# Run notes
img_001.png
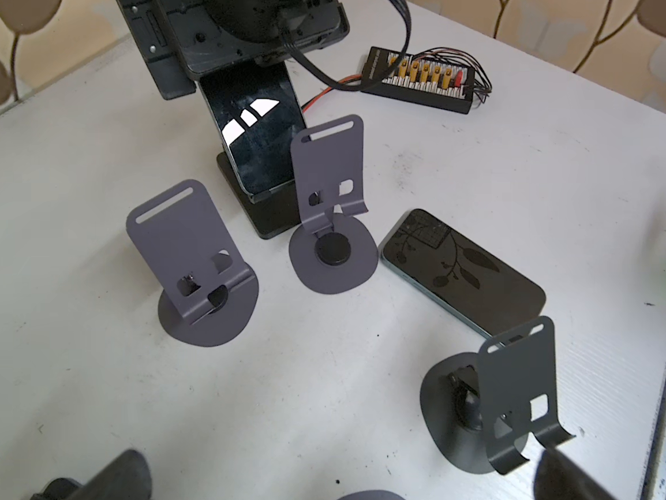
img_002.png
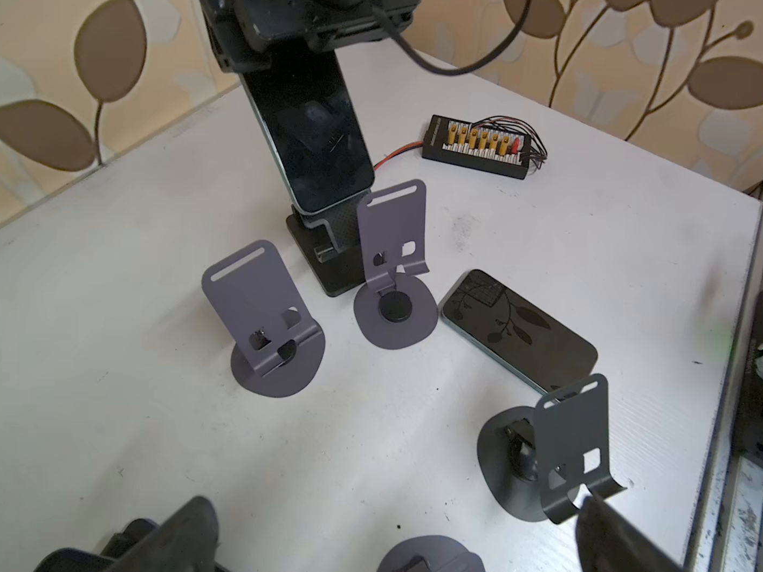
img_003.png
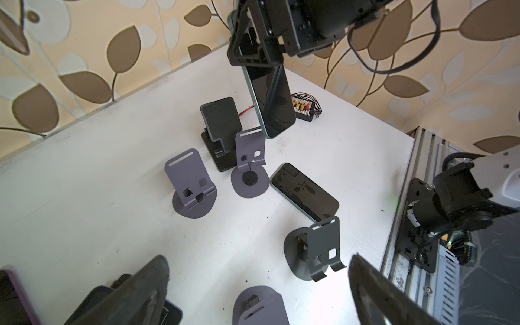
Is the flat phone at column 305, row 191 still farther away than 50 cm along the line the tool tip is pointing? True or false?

False.

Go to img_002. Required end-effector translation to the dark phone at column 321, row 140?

5.8 cm left; 7.2 cm up; 23.5 cm forward.

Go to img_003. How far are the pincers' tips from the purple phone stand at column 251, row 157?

Around 26.8 cm.

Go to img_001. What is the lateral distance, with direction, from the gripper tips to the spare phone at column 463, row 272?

11.2 cm right.

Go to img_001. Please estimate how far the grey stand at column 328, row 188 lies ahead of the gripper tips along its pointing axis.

Around 23.8 cm.

